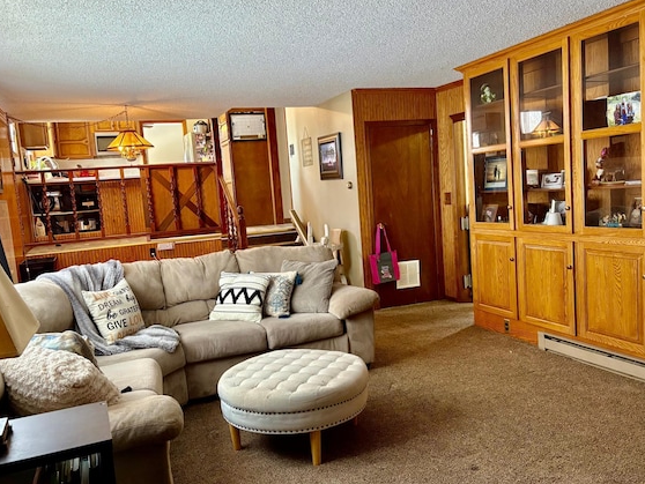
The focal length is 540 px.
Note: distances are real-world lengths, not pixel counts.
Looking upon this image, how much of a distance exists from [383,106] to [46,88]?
319cm

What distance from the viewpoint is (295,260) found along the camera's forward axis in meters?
4.31

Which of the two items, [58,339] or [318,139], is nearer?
[58,339]

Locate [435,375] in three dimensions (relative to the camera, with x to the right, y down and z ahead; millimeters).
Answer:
(782, 931, 3729)

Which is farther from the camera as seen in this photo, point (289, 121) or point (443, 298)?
point (289, 121)

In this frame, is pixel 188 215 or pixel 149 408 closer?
pixel 149 408

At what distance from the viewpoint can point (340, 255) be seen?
20.4 ft

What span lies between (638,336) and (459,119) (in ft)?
9.97

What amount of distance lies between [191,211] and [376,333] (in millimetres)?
3993

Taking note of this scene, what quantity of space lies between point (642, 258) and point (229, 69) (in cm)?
322

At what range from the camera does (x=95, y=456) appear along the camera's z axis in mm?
1706

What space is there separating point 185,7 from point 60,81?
206cm

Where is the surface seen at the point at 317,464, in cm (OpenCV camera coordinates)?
(-3, 110, 263)

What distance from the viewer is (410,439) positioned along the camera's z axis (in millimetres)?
2820

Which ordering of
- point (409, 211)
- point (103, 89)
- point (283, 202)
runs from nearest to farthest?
1. point (103, 89)
2. point (409, 211)
3. point (283, 202)

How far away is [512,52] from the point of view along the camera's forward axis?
4150 millimetres

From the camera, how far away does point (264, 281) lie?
3984 mm

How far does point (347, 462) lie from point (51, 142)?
385 inches

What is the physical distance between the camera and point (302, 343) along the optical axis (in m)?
3.78

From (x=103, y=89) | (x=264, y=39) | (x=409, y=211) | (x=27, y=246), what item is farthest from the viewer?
(x=27, y=246)

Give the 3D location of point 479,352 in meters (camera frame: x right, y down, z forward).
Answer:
(1.21, 0.86, 4.16)

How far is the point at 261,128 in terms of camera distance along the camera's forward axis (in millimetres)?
8815

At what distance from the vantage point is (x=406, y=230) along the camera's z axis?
5.98 m
